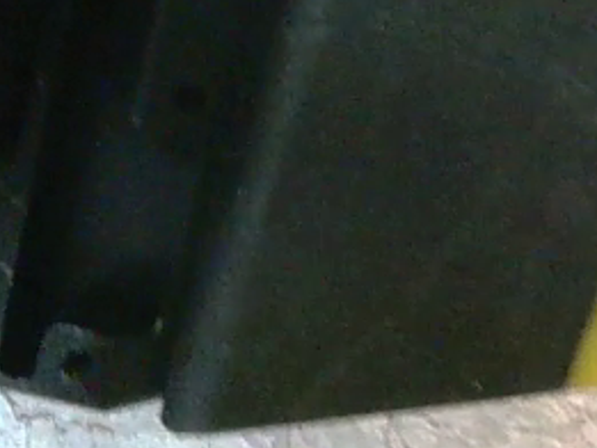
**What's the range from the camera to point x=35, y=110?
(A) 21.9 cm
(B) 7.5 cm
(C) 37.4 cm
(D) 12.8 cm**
(B)

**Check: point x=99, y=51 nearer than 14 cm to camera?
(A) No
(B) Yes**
(B)

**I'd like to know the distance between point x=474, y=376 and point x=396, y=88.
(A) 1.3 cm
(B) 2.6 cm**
(B)

